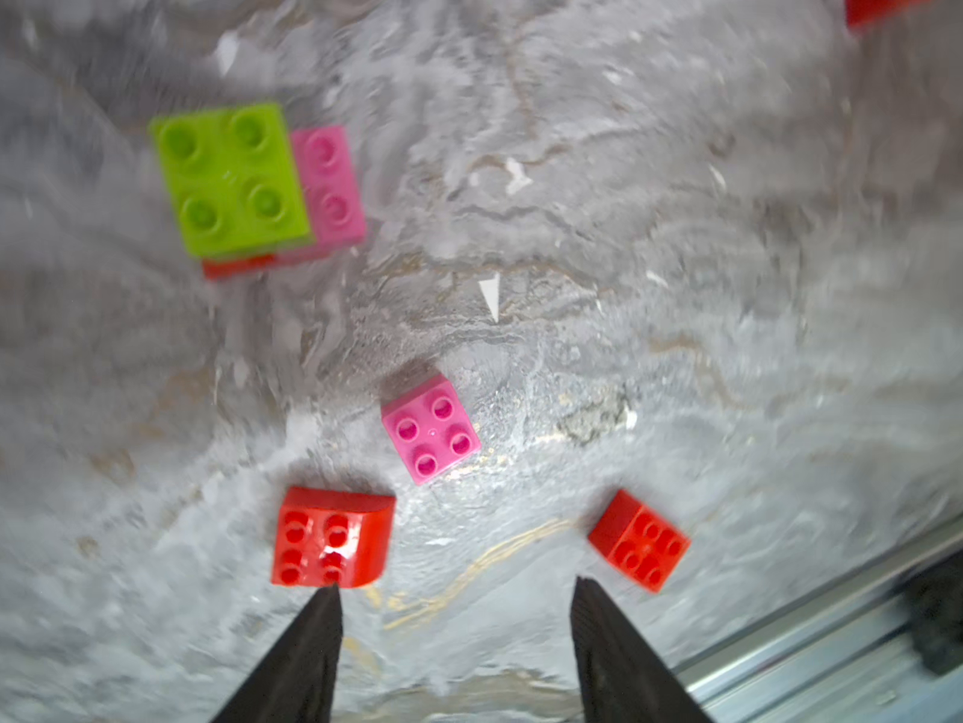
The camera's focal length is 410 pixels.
- Grasp planning: width of the pink brick at pixel <430, 428>?
- 0.031 m
- The lime green brick at pixel <230, 178> and the pink brick at pixel <430, 428>: which one is nearer to the camera?
- The lime green brick
- distance from the lime green brick at pixel <230, 178> to the red curved lego at pixel <331, 538>?
- 0.122 m
